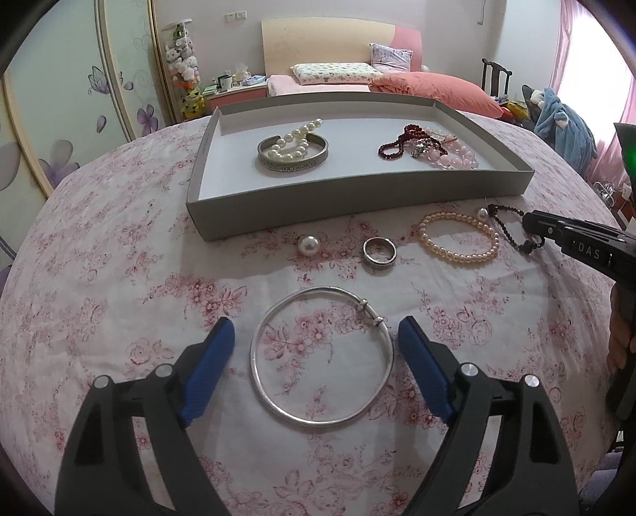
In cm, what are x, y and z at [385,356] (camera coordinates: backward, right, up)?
(-11.1, 3.4, -4.8)

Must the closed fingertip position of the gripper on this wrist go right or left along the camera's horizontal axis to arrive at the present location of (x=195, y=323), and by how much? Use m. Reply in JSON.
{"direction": "left", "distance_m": 0.066}

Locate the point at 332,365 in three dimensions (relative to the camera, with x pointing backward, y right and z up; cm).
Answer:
(-10.9, 0.7, -5.1)

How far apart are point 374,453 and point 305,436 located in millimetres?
33

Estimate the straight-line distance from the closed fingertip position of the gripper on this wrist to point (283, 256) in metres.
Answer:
0.045

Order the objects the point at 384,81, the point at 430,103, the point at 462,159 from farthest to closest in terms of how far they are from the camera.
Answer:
the point at 384,81
the point at 430,103
the point at 462,159

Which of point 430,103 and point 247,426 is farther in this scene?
point 430,103

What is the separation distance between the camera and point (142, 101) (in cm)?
107.3

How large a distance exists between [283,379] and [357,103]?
0.331 metres

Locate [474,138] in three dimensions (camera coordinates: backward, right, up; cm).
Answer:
(-24.8, 21.1, 16.1)

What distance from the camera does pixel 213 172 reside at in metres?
0.199

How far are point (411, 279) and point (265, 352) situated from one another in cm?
9.1

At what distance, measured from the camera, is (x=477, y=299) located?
12.7 cm

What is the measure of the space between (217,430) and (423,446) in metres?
0.097

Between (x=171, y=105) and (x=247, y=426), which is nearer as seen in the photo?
(x=247, y=426)

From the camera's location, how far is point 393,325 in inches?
4.74

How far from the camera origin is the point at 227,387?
100 mm

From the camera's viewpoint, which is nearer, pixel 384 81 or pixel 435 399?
pixel 435 399

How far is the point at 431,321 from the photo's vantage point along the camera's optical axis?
0.121m

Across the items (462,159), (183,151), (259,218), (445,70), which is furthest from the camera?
(445,70)

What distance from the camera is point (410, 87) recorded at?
91.3 cm

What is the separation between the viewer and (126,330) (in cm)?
11.3

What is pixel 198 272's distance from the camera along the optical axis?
0.140 m

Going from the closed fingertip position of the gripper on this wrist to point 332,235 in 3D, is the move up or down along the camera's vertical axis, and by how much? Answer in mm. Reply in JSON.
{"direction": "up", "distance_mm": 50}

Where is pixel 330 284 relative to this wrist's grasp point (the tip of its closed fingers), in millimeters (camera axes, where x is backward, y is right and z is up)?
(-5, 8, 20)

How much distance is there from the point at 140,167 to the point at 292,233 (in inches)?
9.56

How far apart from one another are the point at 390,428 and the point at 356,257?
98mm
